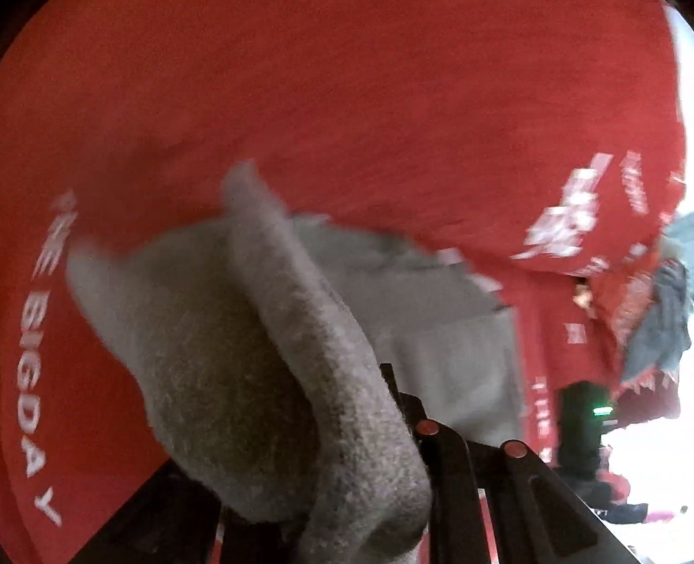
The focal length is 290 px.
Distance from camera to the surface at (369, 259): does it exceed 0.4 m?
Nope
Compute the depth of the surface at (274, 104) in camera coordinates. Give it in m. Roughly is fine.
About 0.12 m
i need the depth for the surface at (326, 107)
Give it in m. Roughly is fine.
About 0.13 m
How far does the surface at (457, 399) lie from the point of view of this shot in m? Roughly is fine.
About 0.23 m
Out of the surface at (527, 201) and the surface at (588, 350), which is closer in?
The surface at (527, 201)
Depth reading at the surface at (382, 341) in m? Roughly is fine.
About 0.22 m
